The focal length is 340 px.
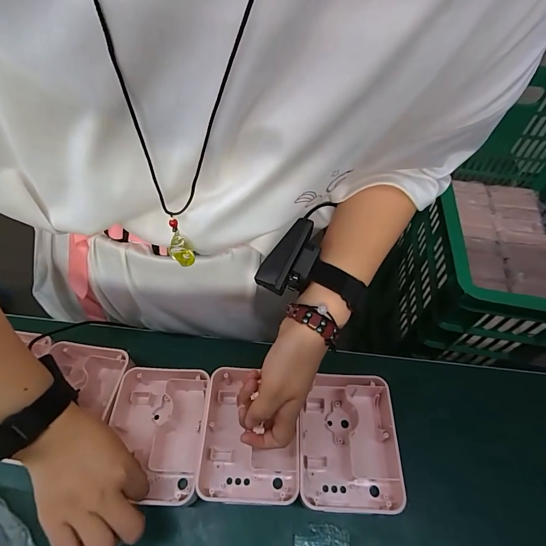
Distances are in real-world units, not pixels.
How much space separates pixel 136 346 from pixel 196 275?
193mm

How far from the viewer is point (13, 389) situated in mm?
265

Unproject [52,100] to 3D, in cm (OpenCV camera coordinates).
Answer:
(-10.6, -8.3, 16.4)

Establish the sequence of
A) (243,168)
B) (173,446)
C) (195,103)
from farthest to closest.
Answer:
(173,446)
(243,168)
(195,103)

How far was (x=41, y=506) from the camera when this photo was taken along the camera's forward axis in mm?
266

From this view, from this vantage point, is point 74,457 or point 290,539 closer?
point 74,457

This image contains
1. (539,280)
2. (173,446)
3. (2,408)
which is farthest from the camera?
(539,280)

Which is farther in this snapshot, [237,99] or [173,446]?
[173,446]

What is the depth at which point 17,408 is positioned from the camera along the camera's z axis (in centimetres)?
26.6

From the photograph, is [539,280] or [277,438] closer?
[277,438]

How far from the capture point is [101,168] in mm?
200

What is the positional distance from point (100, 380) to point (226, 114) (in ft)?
1.21

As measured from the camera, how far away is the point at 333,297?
0.28m

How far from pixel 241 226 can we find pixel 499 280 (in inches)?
31.18

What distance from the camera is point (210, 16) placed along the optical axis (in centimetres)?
14.5

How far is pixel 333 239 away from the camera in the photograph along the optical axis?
1.087ft

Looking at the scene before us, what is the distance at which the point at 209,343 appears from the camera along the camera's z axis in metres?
0.46

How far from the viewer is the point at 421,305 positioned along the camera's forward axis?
57.3 cm

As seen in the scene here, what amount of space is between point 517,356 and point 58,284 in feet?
2.18

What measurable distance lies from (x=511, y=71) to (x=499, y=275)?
2.414ft

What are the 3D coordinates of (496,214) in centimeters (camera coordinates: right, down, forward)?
(58.1, -15.1, 88.0)

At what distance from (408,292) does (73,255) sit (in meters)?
0.56

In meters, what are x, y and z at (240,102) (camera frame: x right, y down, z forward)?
(-0.017, -0.086, 0.171)
